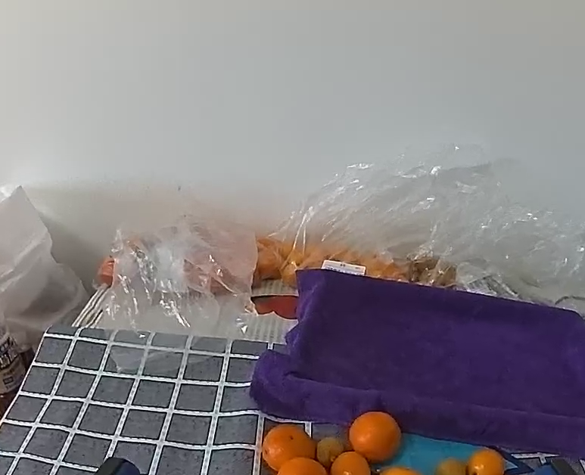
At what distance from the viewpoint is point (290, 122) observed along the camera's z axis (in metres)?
0.635

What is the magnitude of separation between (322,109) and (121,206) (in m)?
0.335

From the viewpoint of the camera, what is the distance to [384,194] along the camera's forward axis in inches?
24.20

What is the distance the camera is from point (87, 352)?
0.448 meters

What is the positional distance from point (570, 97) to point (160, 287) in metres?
0.619

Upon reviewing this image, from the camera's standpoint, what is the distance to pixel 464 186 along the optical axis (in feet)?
2.036

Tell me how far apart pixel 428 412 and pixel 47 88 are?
68.9 cm

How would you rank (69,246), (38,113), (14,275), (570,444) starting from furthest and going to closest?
(69,246)
(38,113)
(14,275)
(570,444)

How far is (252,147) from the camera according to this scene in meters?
0.652

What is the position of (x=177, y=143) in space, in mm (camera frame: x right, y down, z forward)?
(-167, -141, 656)

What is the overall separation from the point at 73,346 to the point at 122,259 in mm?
121

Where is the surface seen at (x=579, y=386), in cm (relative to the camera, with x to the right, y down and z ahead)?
(31.3, 15.2, 41.9)

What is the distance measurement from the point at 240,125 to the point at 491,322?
0.424 m

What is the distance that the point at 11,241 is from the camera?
22.08 inches

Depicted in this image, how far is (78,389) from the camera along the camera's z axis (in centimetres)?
40.7

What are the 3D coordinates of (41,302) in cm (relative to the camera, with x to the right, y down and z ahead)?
(-37.2, 7.9, 61.2)

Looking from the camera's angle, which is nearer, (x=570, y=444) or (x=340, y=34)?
(x=570, y=444)

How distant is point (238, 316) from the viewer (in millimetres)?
482

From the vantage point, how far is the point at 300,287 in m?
0.551

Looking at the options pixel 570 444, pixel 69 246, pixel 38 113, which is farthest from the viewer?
pixel 69 246

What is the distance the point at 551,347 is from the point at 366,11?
49.2 centimetres

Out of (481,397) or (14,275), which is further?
(14,275)

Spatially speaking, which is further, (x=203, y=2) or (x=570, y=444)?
(x=203, y=2)
